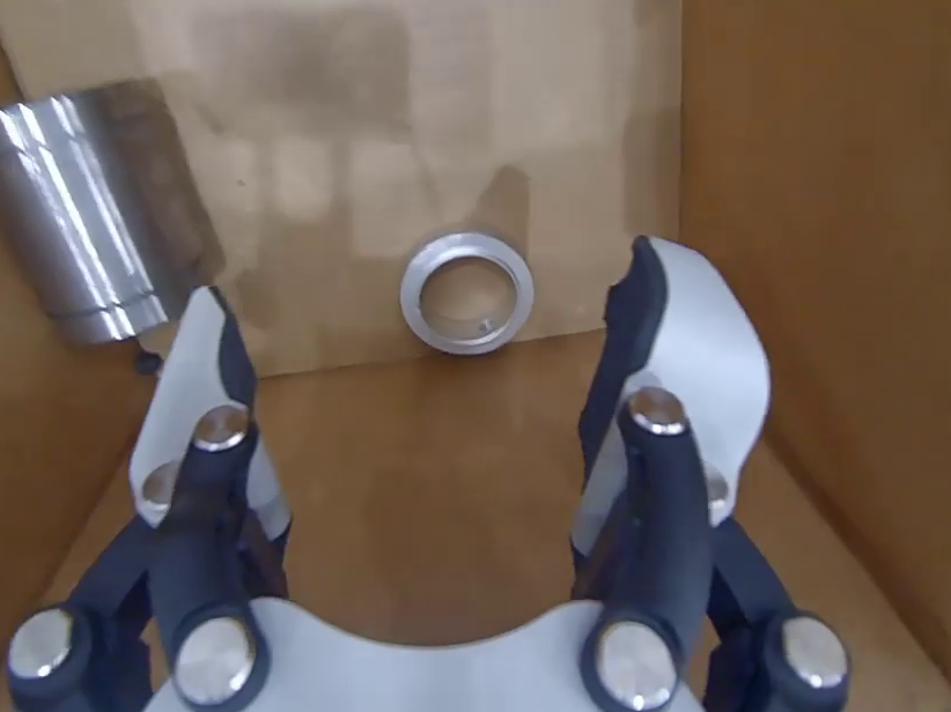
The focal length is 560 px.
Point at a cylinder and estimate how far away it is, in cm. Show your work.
Location: (83, 183)
Edge pixels: (49, 96), (135, 334)
Apparent size = sqrt((135 - 49)^2 + (334 - 96)^2) = 253 px
True size ≈ 6.9 cm
Distance from the camera = focal length * true size / apparent size = 560 * 6.9 / 253 = 15.3 cm
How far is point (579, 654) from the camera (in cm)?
5.8
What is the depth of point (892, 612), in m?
0.113
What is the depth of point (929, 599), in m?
0.103
